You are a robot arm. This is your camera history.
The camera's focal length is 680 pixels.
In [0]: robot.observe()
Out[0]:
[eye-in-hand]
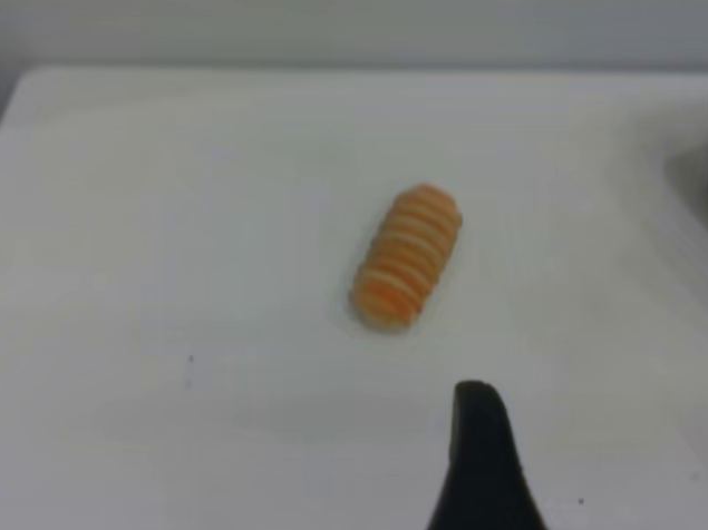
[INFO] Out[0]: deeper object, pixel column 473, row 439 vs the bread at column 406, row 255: the bread at column 406, row 255
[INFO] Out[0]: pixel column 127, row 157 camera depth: 64 centimeters
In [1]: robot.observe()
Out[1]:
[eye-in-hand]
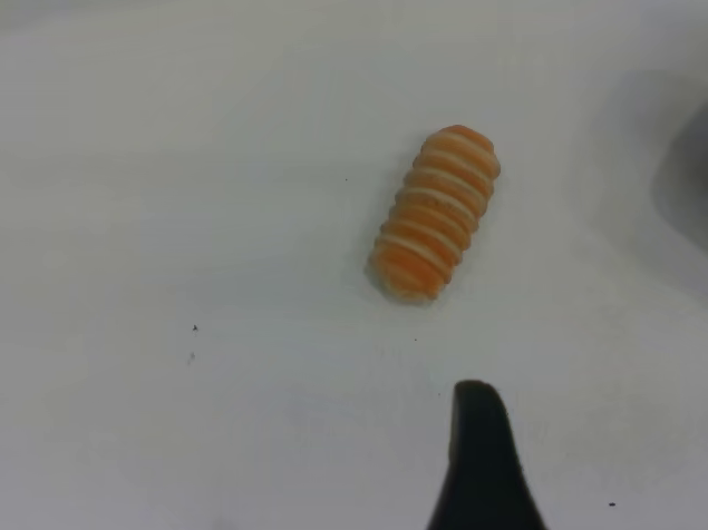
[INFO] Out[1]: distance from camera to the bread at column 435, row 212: 48 centimeters
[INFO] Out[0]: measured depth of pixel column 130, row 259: 57 centimeters
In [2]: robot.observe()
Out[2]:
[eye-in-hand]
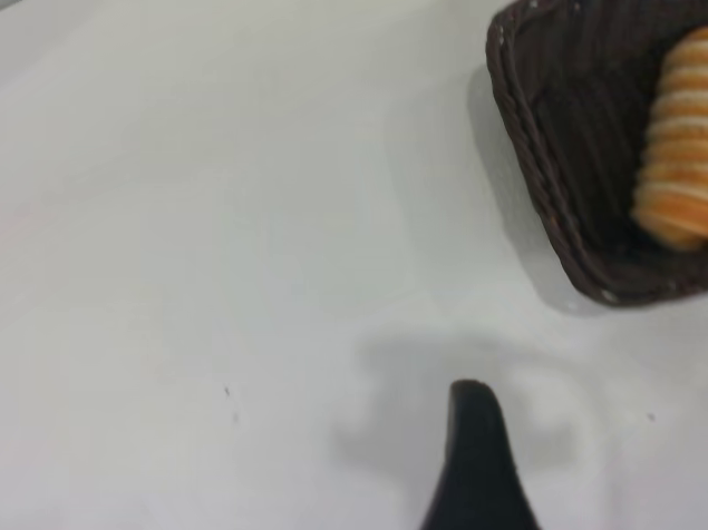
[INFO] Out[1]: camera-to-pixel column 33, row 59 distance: 57 centimeters
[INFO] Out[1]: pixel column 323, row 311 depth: 49 centimeters
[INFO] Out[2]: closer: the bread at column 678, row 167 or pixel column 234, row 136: the bread at column 678, row 167
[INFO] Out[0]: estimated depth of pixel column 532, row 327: 55 centimeters
